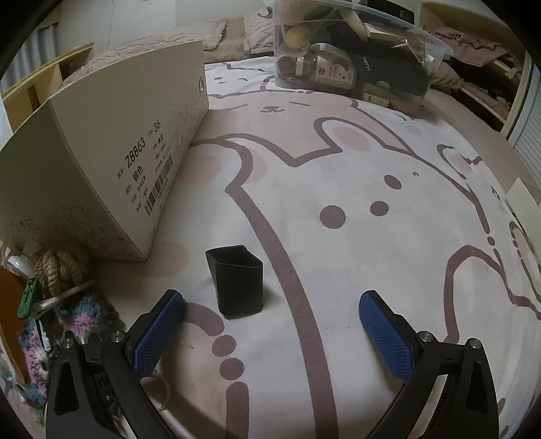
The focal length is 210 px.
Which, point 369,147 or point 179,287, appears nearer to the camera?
point 179,287

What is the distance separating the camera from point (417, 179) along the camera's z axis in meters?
0.180

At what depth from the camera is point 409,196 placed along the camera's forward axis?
0.533 ft

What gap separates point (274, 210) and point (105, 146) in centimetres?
11.8

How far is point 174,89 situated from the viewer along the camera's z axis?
0.139 meters

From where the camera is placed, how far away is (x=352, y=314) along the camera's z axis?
104 mm

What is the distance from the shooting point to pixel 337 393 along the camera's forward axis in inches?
3.03

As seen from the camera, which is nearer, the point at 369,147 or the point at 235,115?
the point at 369,147

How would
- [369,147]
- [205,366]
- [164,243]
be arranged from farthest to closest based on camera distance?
[369,147] > [164,243] > [205,366]

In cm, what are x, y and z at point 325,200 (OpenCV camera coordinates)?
(4.1, -2.4, 15.6)

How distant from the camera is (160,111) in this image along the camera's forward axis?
0.408ft

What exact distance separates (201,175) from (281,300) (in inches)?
5.01

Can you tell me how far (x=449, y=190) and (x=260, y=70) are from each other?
0.500 metres

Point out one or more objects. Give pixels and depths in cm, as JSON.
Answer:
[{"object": "beige cardboard box", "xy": [112, 162], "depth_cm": 8.0}, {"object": "small black cup-like box", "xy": [238, 282], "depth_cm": 9.7}]

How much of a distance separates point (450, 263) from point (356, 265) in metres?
0.090

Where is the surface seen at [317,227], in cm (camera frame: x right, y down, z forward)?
(3.1, -0.3, 14.1)

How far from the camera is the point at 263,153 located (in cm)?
19.2

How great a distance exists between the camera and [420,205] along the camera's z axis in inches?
6.18
